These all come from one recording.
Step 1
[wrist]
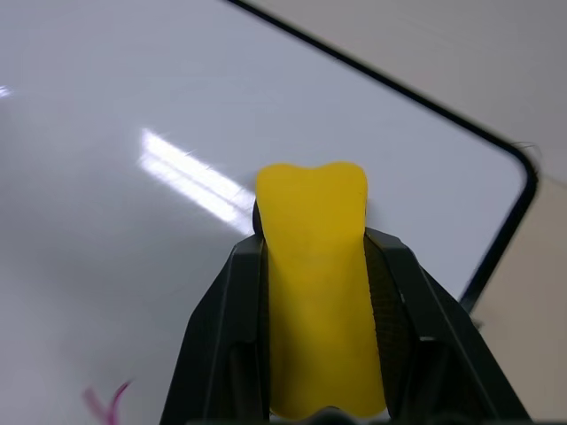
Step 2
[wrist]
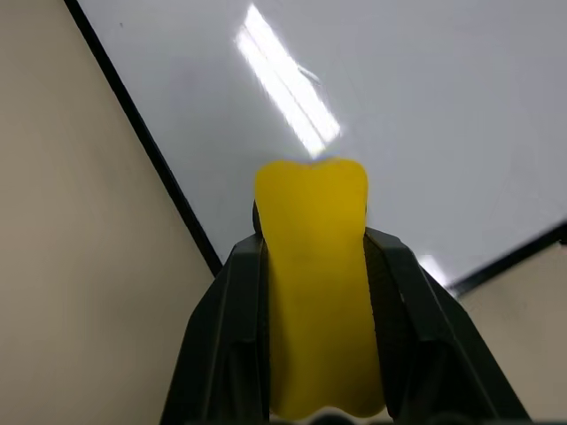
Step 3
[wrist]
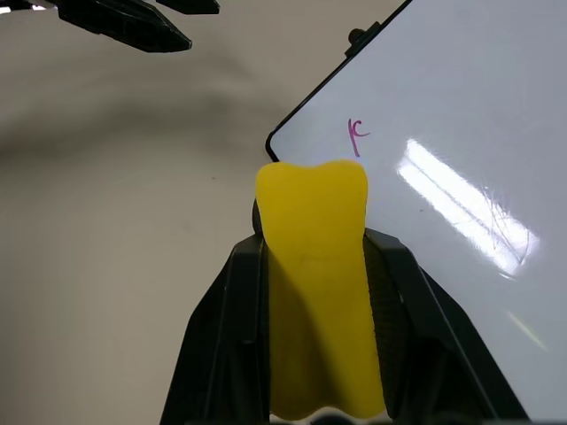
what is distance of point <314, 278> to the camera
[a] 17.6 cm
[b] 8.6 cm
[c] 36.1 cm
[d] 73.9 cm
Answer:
b
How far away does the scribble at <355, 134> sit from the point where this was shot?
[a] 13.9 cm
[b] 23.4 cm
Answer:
b
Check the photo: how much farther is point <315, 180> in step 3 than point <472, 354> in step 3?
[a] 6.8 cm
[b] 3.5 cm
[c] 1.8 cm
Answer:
b
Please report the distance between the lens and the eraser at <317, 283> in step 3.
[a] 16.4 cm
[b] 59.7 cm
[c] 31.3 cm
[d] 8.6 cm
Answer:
d
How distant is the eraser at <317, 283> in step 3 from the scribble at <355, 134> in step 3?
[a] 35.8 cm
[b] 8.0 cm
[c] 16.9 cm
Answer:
c
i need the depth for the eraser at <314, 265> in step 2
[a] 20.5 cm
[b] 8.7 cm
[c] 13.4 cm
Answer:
b
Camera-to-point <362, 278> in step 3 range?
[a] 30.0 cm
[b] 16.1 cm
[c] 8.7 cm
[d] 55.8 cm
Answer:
c
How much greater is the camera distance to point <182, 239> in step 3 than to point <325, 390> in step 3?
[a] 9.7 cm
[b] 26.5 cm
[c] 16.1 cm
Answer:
c
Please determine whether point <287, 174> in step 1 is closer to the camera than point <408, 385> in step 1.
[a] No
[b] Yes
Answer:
a
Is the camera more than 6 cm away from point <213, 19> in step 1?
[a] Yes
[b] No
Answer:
a
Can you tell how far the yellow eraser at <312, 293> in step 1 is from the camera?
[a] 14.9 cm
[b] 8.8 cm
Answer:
b
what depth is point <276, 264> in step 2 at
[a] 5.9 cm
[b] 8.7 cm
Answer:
b
